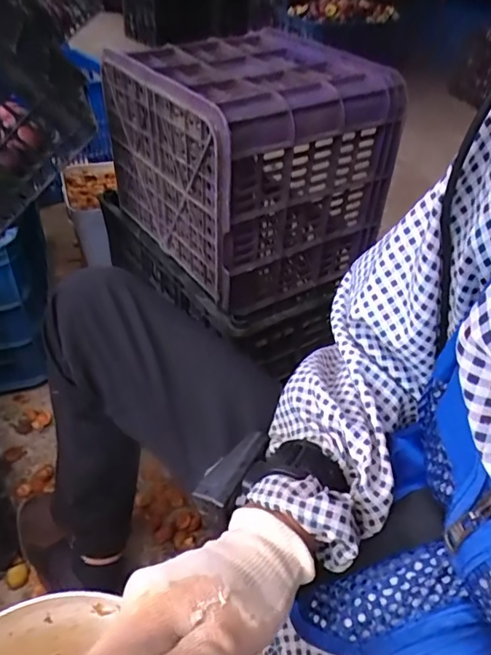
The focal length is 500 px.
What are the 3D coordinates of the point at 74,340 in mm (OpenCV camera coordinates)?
(-162, 12, 472)

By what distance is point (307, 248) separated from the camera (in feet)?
2.51

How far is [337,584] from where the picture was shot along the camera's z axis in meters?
0.32

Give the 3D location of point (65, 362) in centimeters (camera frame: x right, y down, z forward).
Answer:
(-17.9, 3.4, 49.5)

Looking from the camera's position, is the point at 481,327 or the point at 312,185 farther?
the point at 312,185

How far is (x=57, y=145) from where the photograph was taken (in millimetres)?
753

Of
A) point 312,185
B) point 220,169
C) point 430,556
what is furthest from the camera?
point 312,185

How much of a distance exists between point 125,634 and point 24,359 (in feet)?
2.51

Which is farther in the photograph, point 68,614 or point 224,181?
point 224,181

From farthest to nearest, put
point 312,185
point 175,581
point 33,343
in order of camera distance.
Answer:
point 33,343 > point 312,185 > point 175,581

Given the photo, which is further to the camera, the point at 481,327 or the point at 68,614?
the point at 68,614

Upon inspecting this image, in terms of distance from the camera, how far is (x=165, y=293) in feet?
2.84

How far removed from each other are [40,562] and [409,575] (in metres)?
0.51

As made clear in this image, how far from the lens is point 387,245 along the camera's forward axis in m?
0.34

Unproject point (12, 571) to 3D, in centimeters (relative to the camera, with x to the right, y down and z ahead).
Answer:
(-32.0, 33.4, 68.1)

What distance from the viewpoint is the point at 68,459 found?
21.97 inches

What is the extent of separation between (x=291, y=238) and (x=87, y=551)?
0.49 metres

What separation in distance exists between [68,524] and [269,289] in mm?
422

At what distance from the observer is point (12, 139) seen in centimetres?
73.1

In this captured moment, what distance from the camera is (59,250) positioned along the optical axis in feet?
4.21

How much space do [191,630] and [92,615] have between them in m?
0.27

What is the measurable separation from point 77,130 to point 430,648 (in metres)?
0.75

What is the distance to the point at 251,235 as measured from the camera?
68.7 cm
